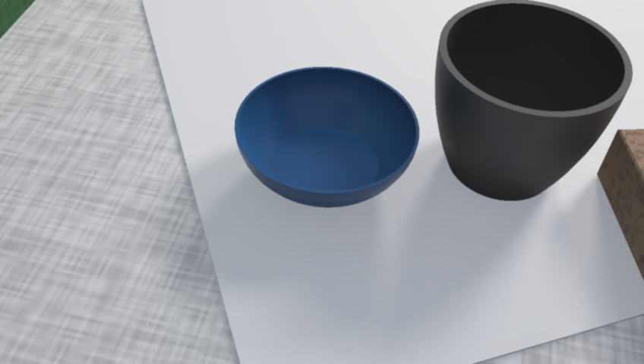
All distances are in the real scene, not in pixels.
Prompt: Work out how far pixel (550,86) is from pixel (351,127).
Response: 0.103 metres

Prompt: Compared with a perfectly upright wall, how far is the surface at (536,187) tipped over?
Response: 19 degrees

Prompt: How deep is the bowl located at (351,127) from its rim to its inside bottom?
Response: 0.026 metres

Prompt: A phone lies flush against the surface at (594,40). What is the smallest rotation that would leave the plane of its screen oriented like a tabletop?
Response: 88 degrees

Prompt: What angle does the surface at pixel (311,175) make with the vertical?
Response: 90 degrees

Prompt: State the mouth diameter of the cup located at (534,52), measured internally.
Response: 0.078 metres

